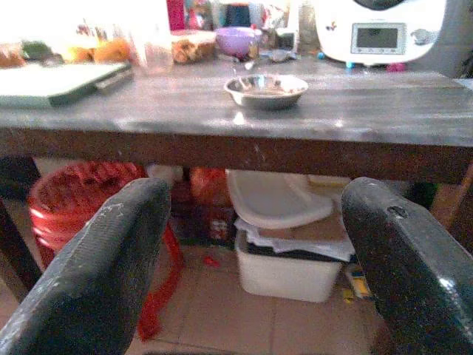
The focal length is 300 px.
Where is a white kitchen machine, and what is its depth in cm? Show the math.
Pixel: (368, 32)
Edge pixels: (318, 33), (439, 33)
Span in the image = 439 - 318 = 121 px
Real span ~ 26.8 cm
Distance = focal length * real span / span in the image = 300 * 26.8 / 121 = 66.4 cm
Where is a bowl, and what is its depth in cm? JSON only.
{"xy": [276, 89], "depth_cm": 53.4}
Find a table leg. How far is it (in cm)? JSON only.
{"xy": [20, 273], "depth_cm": 80.1}
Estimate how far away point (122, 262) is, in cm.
6.4
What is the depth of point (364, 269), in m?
0.086
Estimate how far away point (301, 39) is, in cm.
94.6
